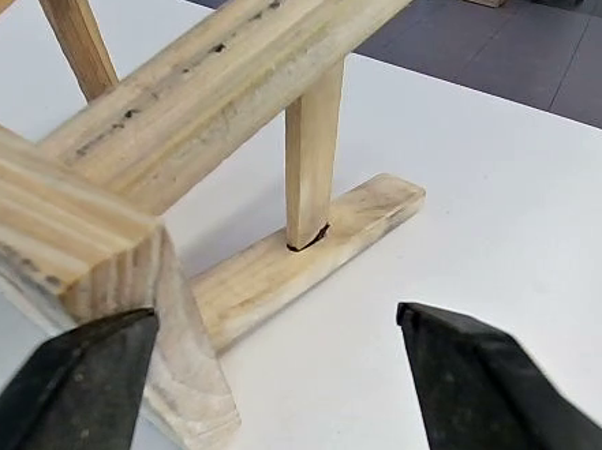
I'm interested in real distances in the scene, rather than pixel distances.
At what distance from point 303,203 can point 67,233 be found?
5.94 inches

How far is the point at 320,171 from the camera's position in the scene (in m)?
0.23

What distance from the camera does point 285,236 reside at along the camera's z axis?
0.26 metres

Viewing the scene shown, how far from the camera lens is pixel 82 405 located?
6.3 cm

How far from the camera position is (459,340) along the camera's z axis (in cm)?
7.3

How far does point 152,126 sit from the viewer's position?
13.4cm

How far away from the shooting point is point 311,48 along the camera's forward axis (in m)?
0.15

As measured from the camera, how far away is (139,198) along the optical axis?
12.6 centimetres

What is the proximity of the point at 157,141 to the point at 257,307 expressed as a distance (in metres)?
0.12

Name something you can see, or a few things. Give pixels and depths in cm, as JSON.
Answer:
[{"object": "crossbar", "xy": [255, 57], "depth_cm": 14.3}]

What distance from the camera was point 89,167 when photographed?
12.8 cm

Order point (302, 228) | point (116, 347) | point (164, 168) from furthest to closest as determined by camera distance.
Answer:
point (302, 228) > point (164, 168) > point (116, 347)

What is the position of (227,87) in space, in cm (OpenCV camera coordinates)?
(-2.4, -4.4, 13.8)

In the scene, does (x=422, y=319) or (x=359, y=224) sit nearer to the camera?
(x=422, y=319)

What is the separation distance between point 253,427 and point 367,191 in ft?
0.58

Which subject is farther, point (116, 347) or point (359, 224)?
point (359, 224)

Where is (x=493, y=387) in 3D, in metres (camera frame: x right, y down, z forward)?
(0.029, 0.025, 0.062)
